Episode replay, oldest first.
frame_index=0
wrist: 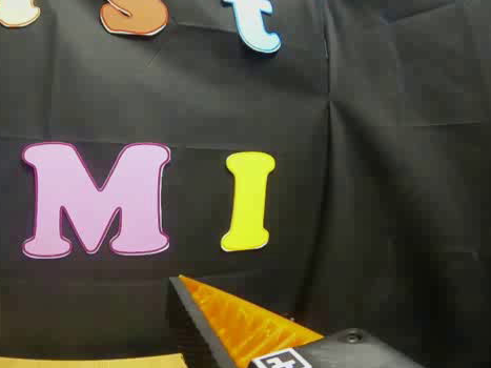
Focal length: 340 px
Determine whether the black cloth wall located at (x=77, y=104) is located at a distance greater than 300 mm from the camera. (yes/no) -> yes
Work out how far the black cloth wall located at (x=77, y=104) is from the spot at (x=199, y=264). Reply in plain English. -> Estimated: 539 mm.
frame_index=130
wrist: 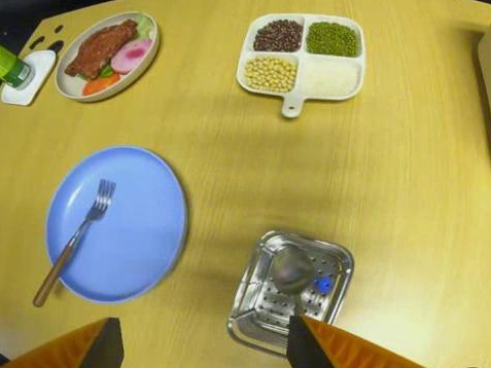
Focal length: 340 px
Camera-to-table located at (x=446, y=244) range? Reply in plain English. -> Close to 295 mm.
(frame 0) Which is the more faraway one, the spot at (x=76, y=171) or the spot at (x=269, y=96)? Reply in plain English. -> Looks like the spot at (x=269, y=96).
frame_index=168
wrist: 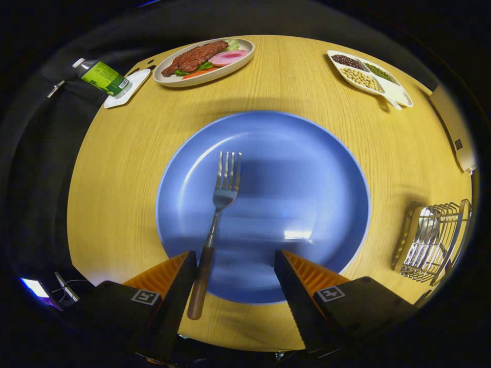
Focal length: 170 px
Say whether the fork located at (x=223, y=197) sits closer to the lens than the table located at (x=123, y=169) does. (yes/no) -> yes
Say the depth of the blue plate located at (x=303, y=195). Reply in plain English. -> Roughly 153 mm from the viewpoint.
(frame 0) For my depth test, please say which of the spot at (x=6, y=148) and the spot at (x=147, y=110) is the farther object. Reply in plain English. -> The spot at (x=147, y=110) is further.
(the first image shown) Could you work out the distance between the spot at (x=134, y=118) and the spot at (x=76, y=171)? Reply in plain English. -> Close to 198 mm.
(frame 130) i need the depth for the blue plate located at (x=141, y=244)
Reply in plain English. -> Somewhere near 366 mm.
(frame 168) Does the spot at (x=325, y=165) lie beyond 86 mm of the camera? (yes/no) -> yes
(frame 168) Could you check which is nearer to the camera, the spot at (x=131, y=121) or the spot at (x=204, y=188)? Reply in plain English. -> The spot at (x=204, y=188) is nearer.
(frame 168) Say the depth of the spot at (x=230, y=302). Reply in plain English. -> That's 146 mm.
